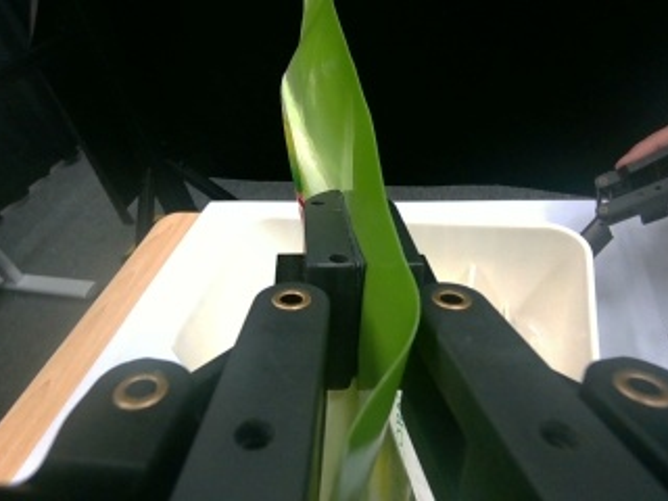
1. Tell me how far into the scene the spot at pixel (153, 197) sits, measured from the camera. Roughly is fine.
59 in
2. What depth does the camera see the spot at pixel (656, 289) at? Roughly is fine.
14 in
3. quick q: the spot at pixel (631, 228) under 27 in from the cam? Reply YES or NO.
YES
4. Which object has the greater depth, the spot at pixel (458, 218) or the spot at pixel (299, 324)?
the spot at pixel (458, 218)
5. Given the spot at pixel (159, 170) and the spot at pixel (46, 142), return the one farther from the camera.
the spot at pixel (46, 142)
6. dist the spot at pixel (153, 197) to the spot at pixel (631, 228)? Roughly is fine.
55 in
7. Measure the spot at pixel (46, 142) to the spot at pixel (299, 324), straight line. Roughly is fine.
105 in
